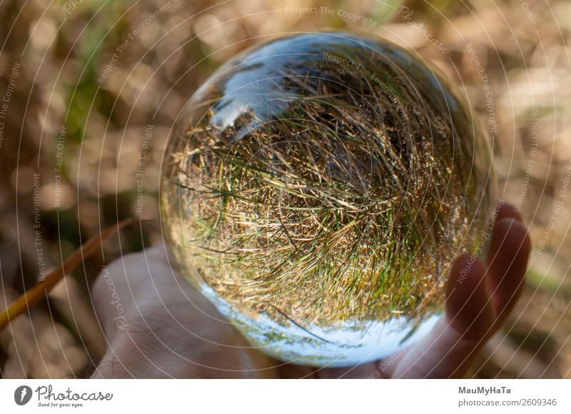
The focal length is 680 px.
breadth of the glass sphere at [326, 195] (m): 0.08
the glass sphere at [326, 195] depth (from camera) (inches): 6
